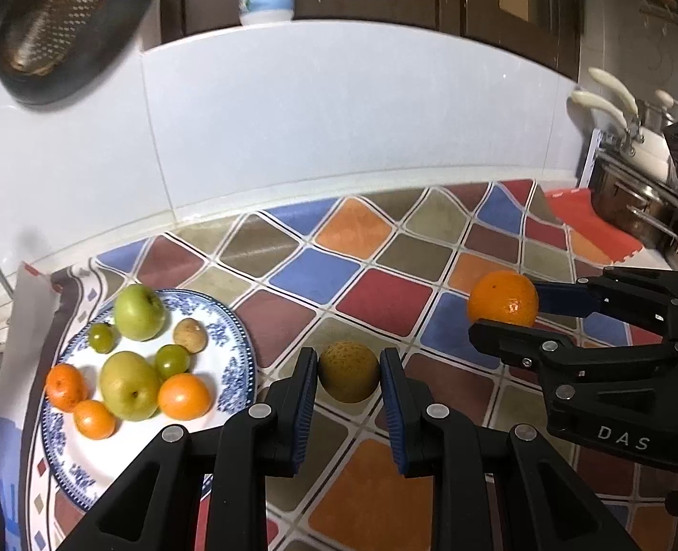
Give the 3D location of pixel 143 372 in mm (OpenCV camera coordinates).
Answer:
(-130, 63, 155)

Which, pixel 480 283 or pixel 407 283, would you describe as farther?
pixel 407 283

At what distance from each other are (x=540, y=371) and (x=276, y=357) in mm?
176

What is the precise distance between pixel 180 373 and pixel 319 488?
0.114 m

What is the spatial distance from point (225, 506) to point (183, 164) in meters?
0.313

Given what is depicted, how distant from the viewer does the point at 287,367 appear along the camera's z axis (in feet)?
0.669

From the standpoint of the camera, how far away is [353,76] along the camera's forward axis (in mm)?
264

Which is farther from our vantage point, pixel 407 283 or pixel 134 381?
pixel 407 283

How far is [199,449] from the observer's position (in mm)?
66

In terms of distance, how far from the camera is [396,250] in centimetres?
31.5

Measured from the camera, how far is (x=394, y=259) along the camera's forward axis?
301mm

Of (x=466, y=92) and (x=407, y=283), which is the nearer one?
(x=407, y=283)

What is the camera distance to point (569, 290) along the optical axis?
0.125 metres

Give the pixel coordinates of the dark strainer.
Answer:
(60, 28)

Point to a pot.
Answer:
(639, 196)

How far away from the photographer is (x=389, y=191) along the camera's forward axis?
0.333 metres

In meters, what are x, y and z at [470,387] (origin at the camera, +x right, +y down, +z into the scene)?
(0.093, 0.079, 0.182)

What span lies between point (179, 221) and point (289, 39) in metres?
0.231

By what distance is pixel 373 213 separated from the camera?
1.076 feet

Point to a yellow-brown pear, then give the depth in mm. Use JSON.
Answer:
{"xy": [349, 371], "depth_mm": 111}
